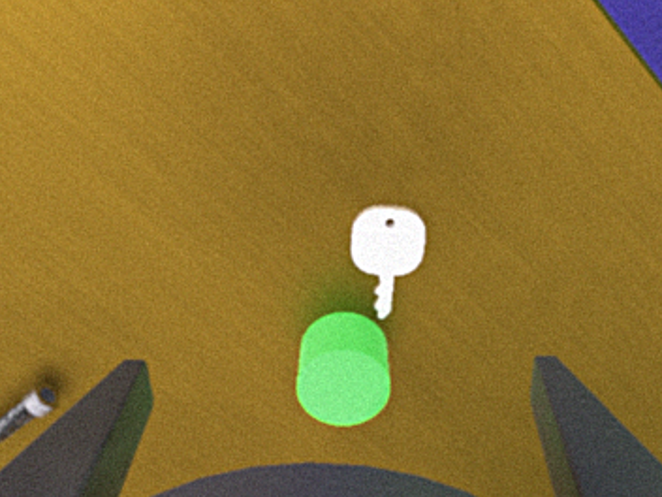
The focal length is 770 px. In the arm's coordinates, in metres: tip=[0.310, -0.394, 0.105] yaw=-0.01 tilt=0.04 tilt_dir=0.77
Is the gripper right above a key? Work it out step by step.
Key: at (388, 247)
Where the gripper would land: (345, 212)
Error right in the image ≈ 0.015 m
Error up in the image ≈ -0.012 m
Image right, in the arm's axes = (cos(yaw), sin(yaw)) = (cos(-0.01), sin(-0.01)) = (1.000, -0.010)
Image up, in the arm's axes = (-sin(yaw), cos(yaw)) = (0.010, 1.000)
Move = error right * image right + error up * image up = 0.015 * (1.000, -0.010) + (-0.012) * (0.010, 1.000) = (0.015, -0.012) m
New position = tip + move = (0.310, -0.394) + (0.015, -0.012) = (0.325, -0.406) m
Length of the move = sqrt(0.015^2 + (-0.012)^2) = 0.019 m
Lined up (within 0.02 m)? 0.019 < 0.02, so yes
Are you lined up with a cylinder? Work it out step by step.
Cylinder: at (343, 369)
Where the gripper would land: (345, 212)
Error right in the image ≈ -0.001 m
Error up in the image ≈ -0.050 m
Image right, in the arm's axes = (cos(yaw), sin(yaw)) = (cos(-0.01), sin(-0.01)) = (1.000, -0.010)
Image up, in the arm's axes = (-sin(yaw), cos(yaw)) = (0.010, 1.000)
Move = error right * image right + error up * image up = -0.001 * (1.000, -0.010) + (-0.050) * (0.010, 1.000) = (-0.002, -0.050) m
New position = tip + move = (0.310, -0.394) + (-0.002, -0.050) = (0.308, -0.444) m
Length of the move = sqrt((-0.002)^2 + (-0.050)^2) = 0.050 m
Lined up (within 0.02 m)? 0.050 >= 0.02, so no
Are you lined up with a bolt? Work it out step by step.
Bolt: at (19, 415)
Where the gripper would land: (345, 212)
Error right in the image ≈ -0.127 m
Error up in the image ≈ -0.078 m
Image right, in the arm's axes = (cos(yaw), sin(yaw)) = (cos(-0.01), sin(-0.01)) = (1.000, -0.010)
Image up, in the arm's axes = (-sin(yaw), cos(yaw)) = (0.010, 1.000)
Move = error right * image right + error up * image up = -0.127 * (1.000, -0.010) + (-0.078) * (0.010, 1.000) = (-0.128, -0.077) m
New position = tip + move = (0.310, -0.394) + (-0.128, -0.077) = (0.182, -0.471) m
Length of the move = sqrt((-0.128)^2 + (-0.077)^2) = 0.149 m
Lined up (within 0.02 m)? 0.149 >= 0.02, so no
